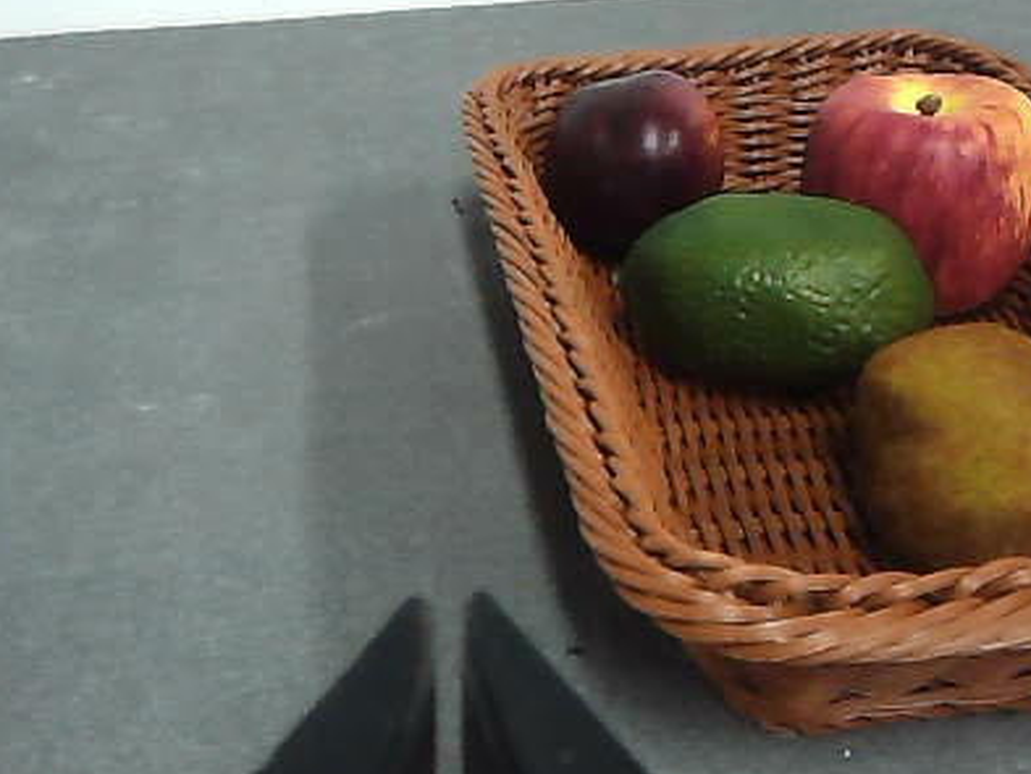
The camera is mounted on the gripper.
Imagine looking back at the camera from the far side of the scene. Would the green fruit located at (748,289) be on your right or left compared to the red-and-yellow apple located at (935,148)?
right
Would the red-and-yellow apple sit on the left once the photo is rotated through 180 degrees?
yes
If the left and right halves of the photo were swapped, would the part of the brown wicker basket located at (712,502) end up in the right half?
no
